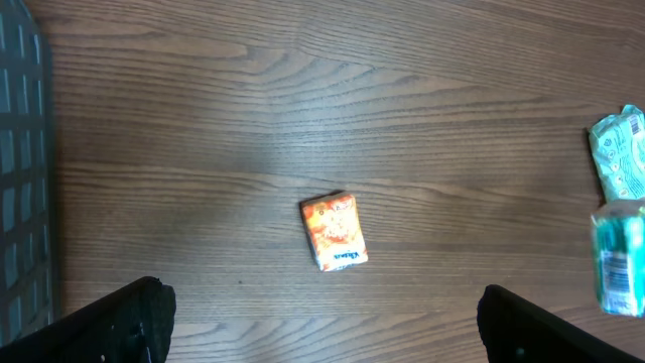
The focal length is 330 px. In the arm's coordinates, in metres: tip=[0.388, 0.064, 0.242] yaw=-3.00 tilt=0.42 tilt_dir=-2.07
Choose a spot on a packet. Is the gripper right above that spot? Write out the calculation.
Packet: pixel (619, 218)
Going straight down, the gripper lands at: (260, 185)
Error right in the image ~ 0.250 m
Error up in the image ~ -0.010 m
Image right, in the arm's axes = (cos(yaw), sin(yaw)) = (cos(-3.00), sin(-3.00)) = (-0.990, -0.141)
Image up, in the arm's axes = (-sin(yaw), cos(yaw)) = (0.141, -0.990)
Move = error right * image right + error up * image up = 0.250 * (-0.990, -0.141) + (-0.010) * (0.141, -0.990) = (-0.249, -0.025) m
Goal = tip + move = (0.388, 0.064) + (-0.249, -0.025) = (0.139, 0.039) m
Distance to move = sqrt((-0.249)**2 + (-0.025)**2) = 0.250 m
Lined up (within 0.02 m)? 0.250 >= 0.02, so no
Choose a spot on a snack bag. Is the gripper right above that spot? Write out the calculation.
Snack bag: pixel (330, 212)
Going straight down, the gripper lands at: (260, 185)
Error right in the image ~ 0.065 m
Error up in the image ~ -0.024 m
Image right, in the arm's axes = (cos(yaw), sin(yaw)) = (cos(-3.00), sin(-3.00)) = (-0.990, -0.141)
Image up, in the arm's axes = (-sin(yaw), cos(yaw)) = (0.141, -0.990)
Move = error right * image right + error up * image up = 0.065 * (-0.990, -0.141) + (-0.024) * (0.141, -0.990) = (-0.068, 0.015) m
Goal = tip + move = (0.388, 0.064) + (-0.068, 0.015) = (0.320, 0.079) m
Distance to move = sqrt((-0.068)**2 + 0.015**2) = 0.070 m
Lined up (within 0.02 m)? 0.070 >= 0.02, so no
